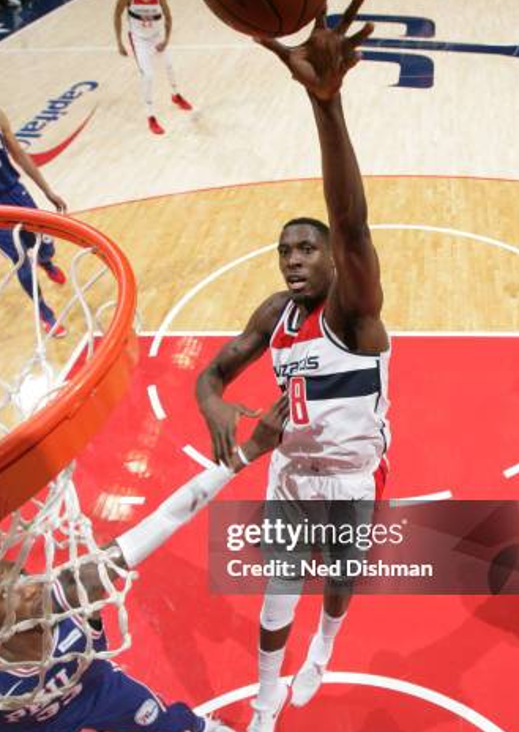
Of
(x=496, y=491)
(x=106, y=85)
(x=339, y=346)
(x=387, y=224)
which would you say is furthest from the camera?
(x=106, y=85)

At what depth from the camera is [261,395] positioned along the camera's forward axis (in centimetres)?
462

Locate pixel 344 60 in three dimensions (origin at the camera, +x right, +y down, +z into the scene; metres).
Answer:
(0.19, -0.68, 1.61)

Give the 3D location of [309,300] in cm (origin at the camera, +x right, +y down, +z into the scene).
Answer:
(18, -23, 255)

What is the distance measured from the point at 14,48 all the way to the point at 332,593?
12.3 metres

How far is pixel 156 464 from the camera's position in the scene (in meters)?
4.25

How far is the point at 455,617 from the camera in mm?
3314

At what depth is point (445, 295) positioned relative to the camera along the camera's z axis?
552 cm

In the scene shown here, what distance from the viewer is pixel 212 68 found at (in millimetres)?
10814

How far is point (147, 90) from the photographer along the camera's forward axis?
28.4ft

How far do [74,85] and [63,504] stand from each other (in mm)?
9336

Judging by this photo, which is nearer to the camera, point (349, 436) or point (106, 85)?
point (349, 436)

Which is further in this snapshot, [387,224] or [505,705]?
[387,224]

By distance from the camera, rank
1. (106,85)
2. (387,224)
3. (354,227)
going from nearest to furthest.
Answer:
(354,227), (387,224), (106,85)

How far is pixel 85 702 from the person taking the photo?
2375 mm

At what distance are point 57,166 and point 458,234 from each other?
4.59 m

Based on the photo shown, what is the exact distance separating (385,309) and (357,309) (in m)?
3.28

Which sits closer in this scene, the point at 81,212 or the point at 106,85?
the point at 81,212

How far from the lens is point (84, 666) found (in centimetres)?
221

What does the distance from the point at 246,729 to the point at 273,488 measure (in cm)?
104

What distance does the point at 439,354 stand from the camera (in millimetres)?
4910

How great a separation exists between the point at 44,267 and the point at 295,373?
3524 millimetres

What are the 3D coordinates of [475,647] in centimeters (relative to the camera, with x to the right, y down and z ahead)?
(97, 126, 317)
